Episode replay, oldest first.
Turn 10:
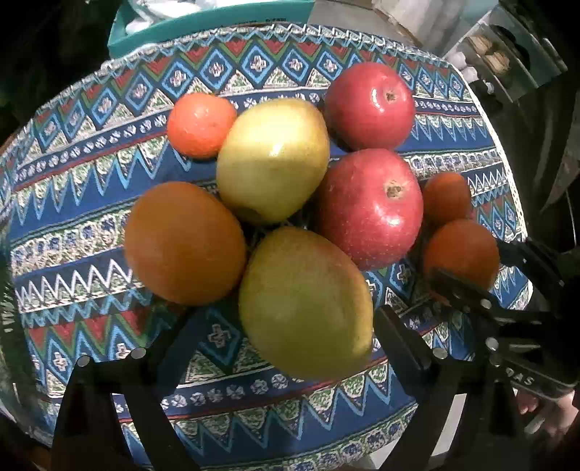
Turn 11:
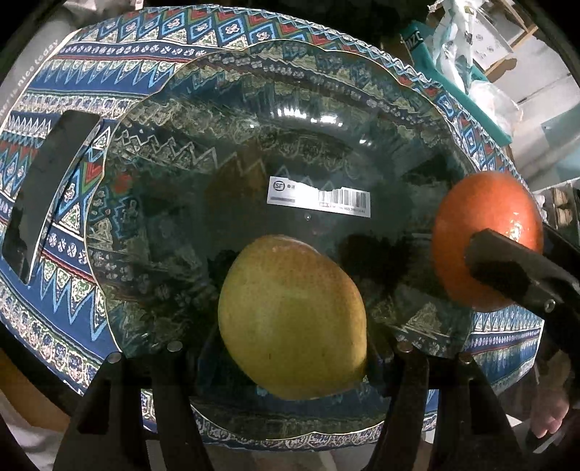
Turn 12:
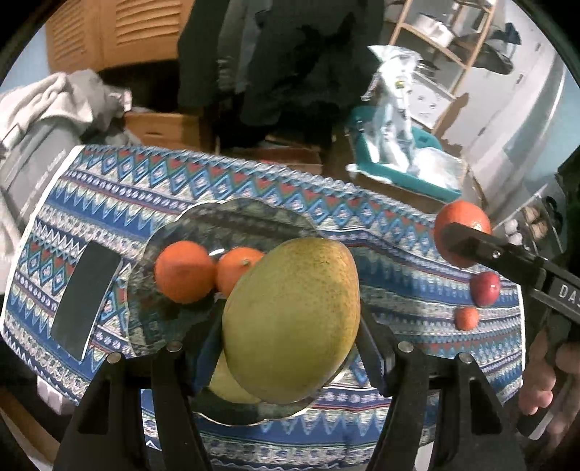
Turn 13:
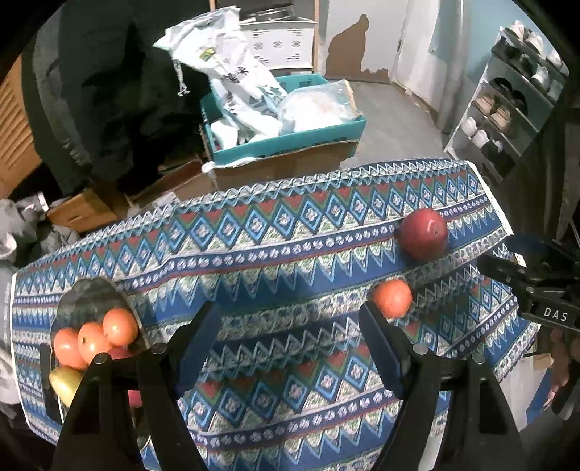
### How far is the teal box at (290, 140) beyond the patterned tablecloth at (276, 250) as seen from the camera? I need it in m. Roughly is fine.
around 0.13 m

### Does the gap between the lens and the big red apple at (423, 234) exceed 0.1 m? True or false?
true

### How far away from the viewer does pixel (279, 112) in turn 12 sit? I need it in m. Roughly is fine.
around 0.46 m

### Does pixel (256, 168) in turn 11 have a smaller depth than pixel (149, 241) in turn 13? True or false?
true

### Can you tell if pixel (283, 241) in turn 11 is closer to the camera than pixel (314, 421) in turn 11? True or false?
true

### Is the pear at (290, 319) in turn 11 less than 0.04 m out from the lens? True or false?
false

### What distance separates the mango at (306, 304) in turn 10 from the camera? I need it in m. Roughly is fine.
around 0.08 m

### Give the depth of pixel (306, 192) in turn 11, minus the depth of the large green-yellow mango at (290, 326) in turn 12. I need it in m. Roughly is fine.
0.08 m

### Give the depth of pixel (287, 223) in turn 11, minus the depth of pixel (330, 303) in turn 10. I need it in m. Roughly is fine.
0.06 m

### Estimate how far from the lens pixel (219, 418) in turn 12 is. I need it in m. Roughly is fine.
around 0.15 m

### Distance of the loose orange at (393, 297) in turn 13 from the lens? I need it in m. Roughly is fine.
around 0.22 m

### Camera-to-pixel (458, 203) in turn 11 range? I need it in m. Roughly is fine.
around 0.07 m

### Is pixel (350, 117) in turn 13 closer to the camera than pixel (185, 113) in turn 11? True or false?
false

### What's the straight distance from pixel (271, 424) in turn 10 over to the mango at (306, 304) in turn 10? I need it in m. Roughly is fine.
around 0.11 m

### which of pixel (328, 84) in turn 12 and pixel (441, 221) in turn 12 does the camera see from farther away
pixel (328, 84) in turn 12

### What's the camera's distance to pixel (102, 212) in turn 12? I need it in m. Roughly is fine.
around 0.25 m

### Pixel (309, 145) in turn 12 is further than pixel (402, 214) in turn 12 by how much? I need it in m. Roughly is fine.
around 0.39 m

